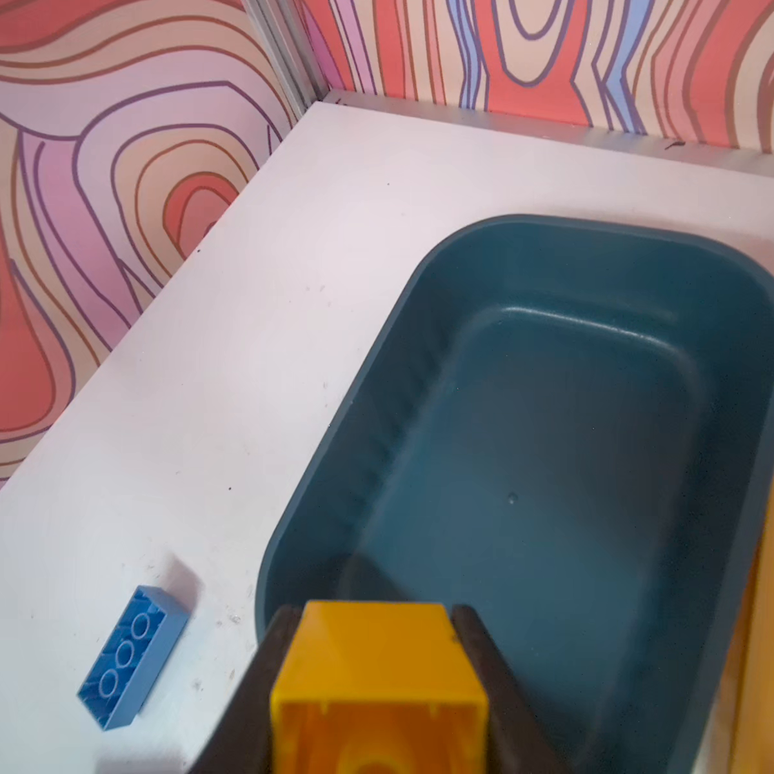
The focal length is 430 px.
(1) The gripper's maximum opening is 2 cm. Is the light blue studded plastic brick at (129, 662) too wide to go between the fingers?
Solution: Yes.
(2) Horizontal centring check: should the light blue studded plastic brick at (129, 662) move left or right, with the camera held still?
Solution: right
